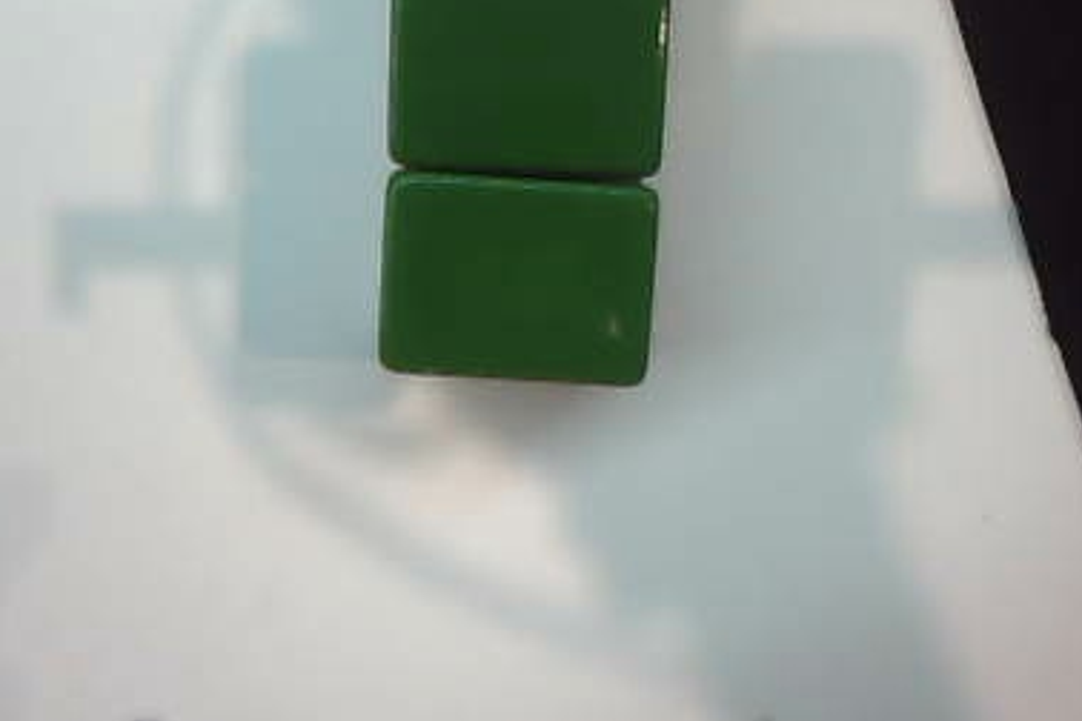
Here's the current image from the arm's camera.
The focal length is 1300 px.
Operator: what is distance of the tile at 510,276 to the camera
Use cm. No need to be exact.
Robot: approximately 21 cm
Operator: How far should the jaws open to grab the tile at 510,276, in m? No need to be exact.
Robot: approximately 0.04 m
